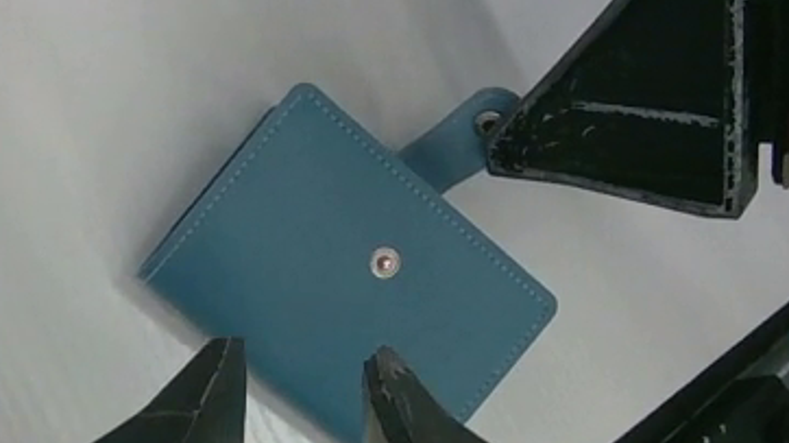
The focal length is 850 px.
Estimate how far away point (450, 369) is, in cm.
25.8
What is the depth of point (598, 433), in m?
0.310
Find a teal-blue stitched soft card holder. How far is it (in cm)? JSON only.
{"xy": [321, 252], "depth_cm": 25.0}
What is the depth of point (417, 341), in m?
0.255
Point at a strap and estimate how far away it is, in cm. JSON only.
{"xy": [443, 158], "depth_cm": 27.6}
